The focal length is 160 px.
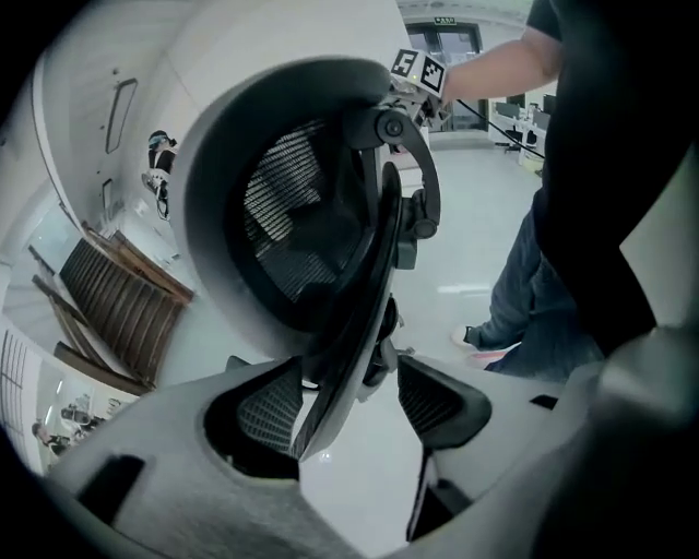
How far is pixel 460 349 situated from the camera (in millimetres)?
927
